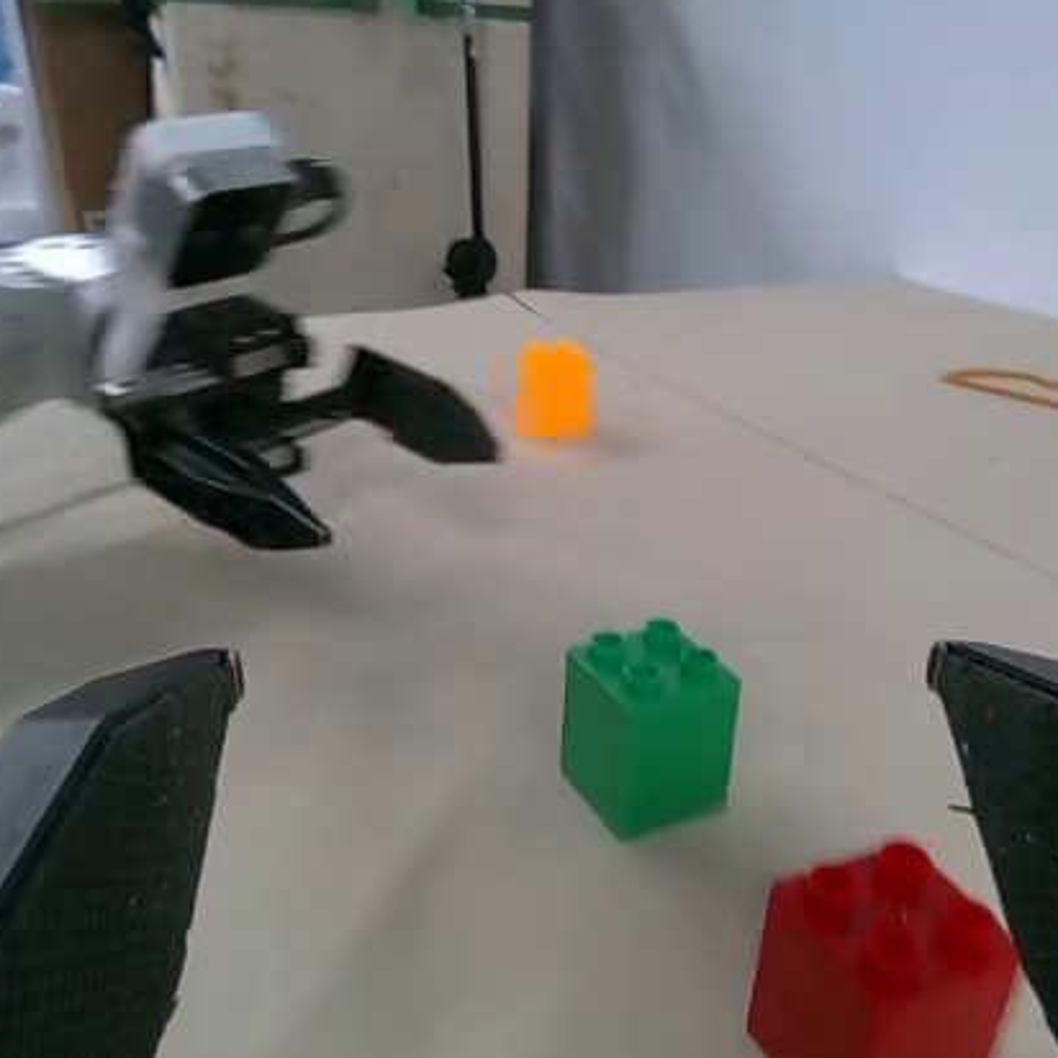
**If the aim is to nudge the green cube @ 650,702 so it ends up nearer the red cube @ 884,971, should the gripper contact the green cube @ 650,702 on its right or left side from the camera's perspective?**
left

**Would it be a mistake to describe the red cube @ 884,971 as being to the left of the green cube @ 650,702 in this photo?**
yes

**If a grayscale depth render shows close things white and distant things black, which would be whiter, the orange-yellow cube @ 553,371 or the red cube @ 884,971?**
the red cube

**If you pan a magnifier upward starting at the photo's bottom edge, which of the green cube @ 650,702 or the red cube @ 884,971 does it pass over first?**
the red cube

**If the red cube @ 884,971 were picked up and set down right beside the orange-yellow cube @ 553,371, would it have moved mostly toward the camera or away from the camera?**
away from the camera

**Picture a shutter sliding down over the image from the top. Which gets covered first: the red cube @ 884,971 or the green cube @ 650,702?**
the green cube

